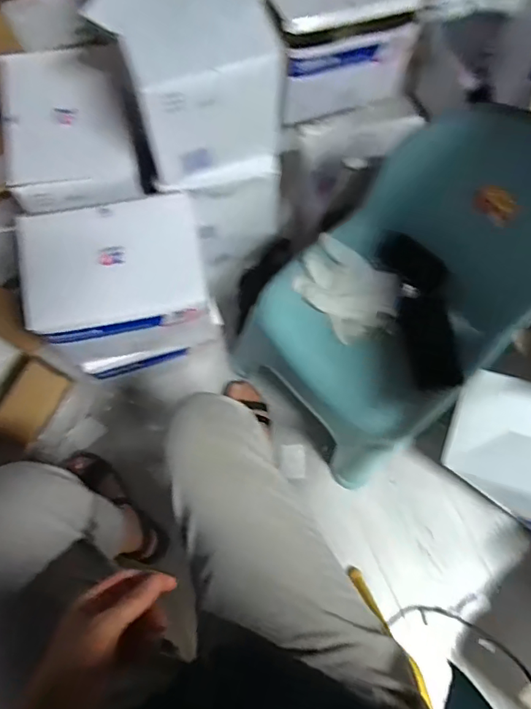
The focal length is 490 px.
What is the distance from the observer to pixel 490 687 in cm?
80.8

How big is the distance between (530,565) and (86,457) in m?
0.928

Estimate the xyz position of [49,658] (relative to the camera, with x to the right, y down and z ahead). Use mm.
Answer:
(-166, 233, 365)

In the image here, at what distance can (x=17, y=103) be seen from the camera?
2.706 feet

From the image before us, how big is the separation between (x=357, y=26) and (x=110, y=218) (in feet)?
1.883

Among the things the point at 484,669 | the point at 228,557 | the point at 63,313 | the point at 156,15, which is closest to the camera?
the point at 228,557

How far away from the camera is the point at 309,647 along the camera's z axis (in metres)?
0.436

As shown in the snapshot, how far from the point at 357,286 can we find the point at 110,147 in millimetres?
536

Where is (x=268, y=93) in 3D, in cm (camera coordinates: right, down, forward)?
(0.5, -35.6, 69.8)

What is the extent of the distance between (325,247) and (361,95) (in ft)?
1.511

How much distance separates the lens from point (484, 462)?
0.918 meters

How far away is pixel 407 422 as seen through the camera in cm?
74.0

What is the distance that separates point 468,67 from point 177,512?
103.8cm

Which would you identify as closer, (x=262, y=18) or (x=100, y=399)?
(x=262, y=18)

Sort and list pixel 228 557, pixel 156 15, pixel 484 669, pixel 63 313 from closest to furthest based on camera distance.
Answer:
pixel 228 557, pixel 156 15, pixel 63 313, pixel 484 669

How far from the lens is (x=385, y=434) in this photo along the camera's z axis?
744 millimetres

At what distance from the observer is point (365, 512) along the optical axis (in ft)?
3.235

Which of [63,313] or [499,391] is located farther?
[499,391]

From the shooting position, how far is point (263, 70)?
671 mm

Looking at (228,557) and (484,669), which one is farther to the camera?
(484,669)

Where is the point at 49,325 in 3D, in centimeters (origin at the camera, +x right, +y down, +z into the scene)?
(-31.3, -4.0, 72.2)

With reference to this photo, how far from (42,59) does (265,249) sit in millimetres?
492

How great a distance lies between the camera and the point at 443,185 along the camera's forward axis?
720 mm
